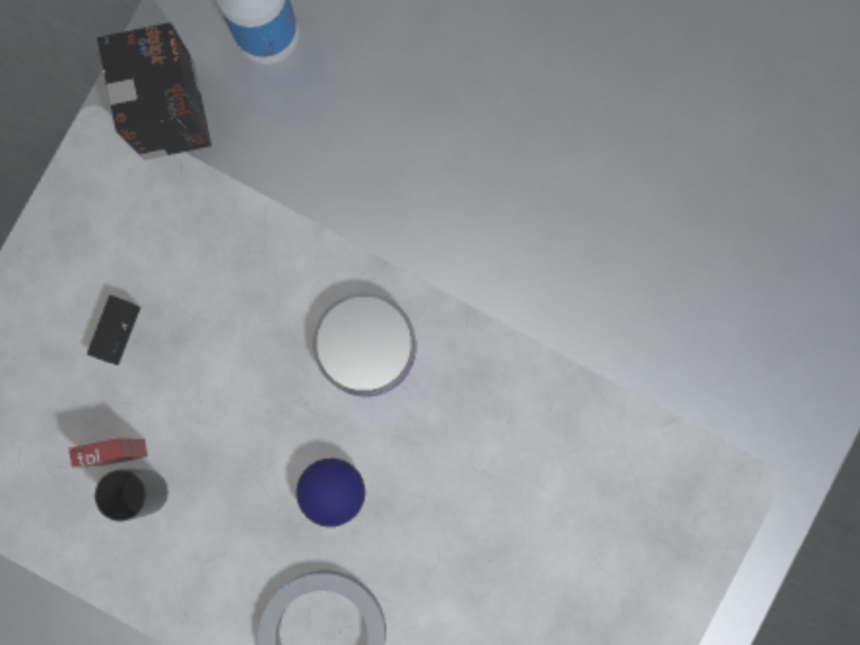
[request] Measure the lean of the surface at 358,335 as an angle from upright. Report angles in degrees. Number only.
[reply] 90
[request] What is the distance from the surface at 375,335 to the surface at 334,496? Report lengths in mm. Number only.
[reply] 136
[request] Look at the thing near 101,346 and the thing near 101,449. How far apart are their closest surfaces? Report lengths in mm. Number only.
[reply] 66
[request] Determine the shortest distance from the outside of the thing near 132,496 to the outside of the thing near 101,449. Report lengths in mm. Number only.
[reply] 9
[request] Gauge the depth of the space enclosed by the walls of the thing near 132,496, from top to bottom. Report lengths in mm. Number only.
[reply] 63
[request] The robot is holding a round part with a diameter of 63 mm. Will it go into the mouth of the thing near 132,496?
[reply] No
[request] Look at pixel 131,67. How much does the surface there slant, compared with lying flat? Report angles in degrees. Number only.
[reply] 0
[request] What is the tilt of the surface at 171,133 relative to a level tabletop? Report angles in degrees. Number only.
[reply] 90
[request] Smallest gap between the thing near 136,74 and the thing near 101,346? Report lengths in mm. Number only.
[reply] 122
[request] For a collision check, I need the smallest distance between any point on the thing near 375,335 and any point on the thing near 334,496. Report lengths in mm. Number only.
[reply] 54
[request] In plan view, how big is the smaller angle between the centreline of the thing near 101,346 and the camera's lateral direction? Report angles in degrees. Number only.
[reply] 70
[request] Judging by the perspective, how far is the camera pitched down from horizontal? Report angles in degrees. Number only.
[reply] 82
